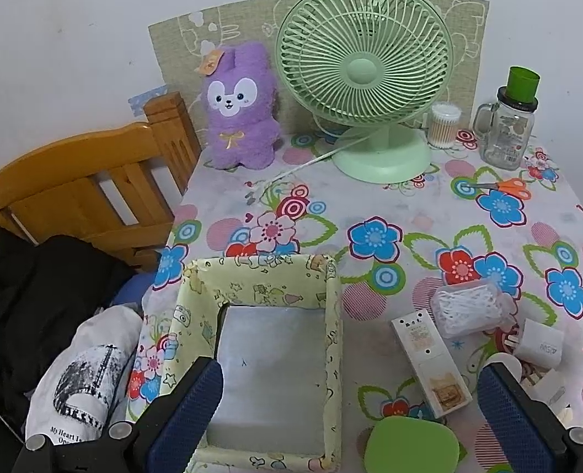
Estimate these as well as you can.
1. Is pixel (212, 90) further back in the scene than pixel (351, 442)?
Yes
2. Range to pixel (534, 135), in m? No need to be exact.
0.60 m
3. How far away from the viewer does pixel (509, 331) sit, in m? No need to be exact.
0.33 m
